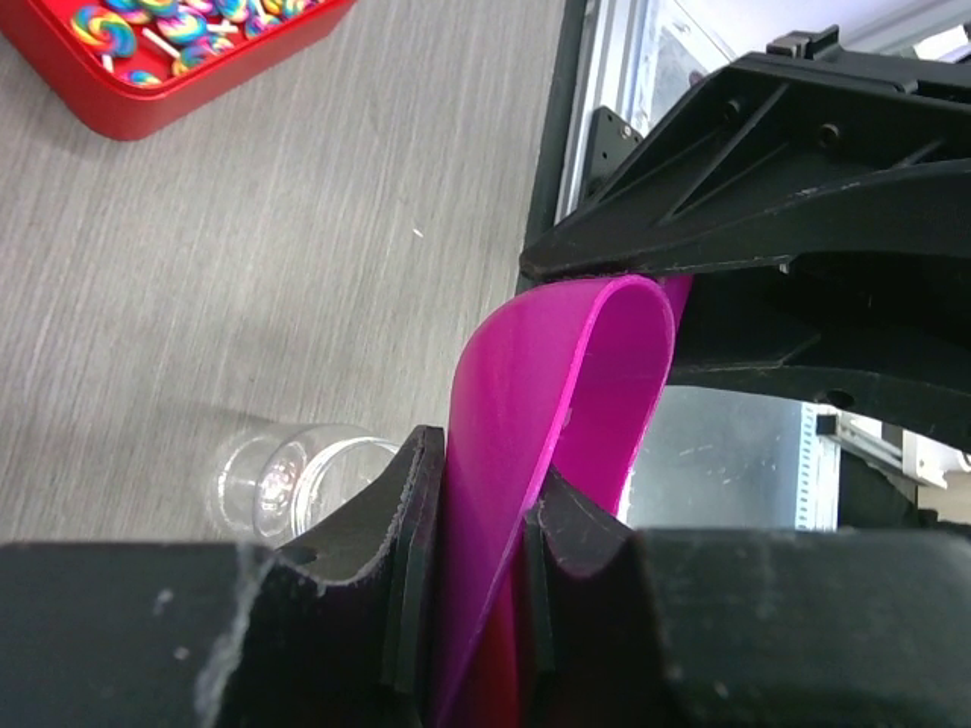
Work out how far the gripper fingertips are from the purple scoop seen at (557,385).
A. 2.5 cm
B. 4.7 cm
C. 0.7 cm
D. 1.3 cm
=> B.
